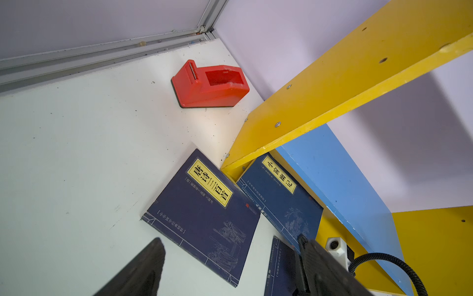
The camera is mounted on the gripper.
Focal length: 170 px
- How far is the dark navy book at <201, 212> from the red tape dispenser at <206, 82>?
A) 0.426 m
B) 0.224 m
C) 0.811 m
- B
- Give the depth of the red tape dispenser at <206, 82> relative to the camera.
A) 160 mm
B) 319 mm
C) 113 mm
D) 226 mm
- B
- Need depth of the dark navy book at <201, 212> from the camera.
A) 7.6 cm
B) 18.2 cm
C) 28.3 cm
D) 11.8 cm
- C
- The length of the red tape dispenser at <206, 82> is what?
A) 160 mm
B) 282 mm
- A
